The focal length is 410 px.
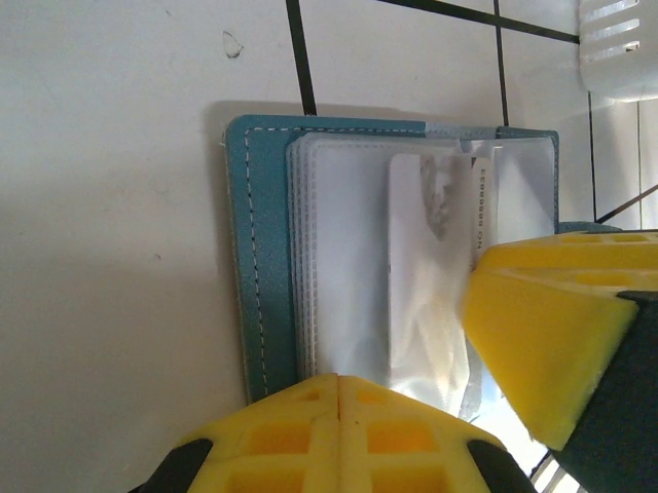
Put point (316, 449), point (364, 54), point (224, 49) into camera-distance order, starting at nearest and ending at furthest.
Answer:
point (316, 449), point (224, 49), point (364, 54)

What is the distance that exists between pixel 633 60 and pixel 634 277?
16.6 cm

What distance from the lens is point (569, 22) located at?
0.656 feet

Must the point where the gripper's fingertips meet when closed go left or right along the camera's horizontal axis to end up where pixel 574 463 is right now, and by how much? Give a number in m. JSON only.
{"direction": "right", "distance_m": 0.046}

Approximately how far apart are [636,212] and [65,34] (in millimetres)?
351

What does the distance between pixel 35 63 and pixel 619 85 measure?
0.810 feet

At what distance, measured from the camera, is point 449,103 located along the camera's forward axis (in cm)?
13.6

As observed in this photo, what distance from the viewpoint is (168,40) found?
7.6cm

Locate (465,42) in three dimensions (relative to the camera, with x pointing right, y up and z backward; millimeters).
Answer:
(48, 72, -141)

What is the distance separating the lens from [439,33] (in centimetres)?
13.1

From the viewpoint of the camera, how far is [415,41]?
12.3 centimetres

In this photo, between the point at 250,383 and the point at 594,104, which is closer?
the point at 250,383

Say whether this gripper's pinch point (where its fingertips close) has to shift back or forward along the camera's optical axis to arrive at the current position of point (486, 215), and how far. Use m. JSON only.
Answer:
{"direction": "forward", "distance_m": 0.027}

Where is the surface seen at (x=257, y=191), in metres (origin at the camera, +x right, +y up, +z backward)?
(-0.014, 0.012, -0.084)

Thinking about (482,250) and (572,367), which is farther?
(482,250)

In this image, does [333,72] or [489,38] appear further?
[489,38]

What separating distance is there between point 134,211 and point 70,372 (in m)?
0.029

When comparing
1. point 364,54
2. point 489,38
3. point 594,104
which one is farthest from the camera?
point 594,104

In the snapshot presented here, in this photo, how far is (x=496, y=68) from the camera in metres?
0.155

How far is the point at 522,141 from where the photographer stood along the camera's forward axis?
0.139m

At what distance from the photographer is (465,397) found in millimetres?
127

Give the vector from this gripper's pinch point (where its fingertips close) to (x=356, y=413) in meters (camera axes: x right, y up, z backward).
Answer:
(0.004, 0.005, 0.021)

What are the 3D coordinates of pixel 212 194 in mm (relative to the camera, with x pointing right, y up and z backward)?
(-23, 11, -83)

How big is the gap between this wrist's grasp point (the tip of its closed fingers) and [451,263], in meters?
0.048

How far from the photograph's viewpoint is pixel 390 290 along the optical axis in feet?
0.324

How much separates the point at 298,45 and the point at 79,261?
0.221 ft
